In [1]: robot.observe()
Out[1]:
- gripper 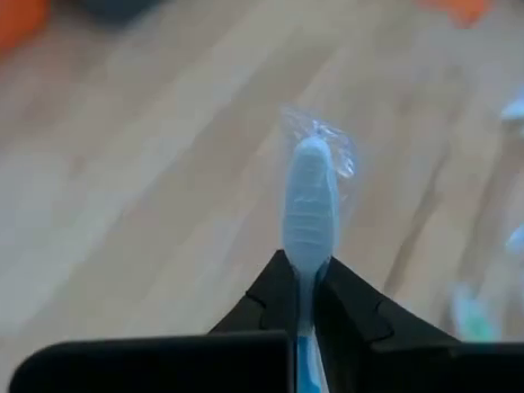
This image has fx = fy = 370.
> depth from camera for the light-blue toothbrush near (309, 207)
9.2 centimeters
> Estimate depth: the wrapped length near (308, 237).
9.0 centimeters
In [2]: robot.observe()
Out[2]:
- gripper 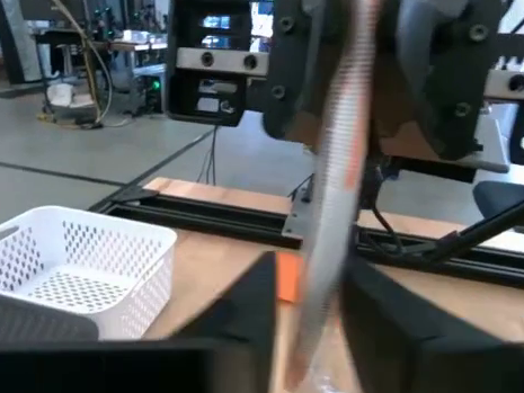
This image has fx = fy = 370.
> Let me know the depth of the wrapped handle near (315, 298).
8.8 centimeters
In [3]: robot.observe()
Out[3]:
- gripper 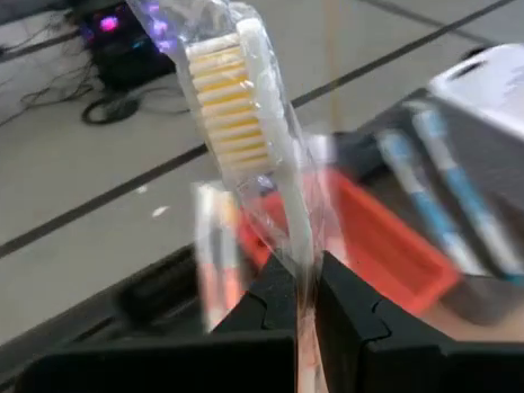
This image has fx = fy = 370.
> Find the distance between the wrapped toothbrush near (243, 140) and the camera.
8.4 centimeters
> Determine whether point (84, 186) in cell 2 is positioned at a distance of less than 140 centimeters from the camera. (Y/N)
N
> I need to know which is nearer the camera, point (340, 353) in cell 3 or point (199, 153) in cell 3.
point (340, 353) in cell 3
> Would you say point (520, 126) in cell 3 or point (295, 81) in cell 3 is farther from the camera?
point (295, 81) in cell 3
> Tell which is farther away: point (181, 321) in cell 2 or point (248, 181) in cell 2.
point (248, 181) in cell 2
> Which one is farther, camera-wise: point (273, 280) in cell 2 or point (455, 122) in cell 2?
point (455, 122) in cell 2
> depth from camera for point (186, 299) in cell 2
44.2 centimeters
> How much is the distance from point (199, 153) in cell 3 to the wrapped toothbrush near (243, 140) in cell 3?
171.1 centimeters
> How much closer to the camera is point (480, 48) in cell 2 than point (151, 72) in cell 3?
217.7 centimeters
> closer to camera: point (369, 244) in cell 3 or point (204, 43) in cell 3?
point (204, 43) in cell 3
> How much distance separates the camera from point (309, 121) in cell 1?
32.3 centimeters
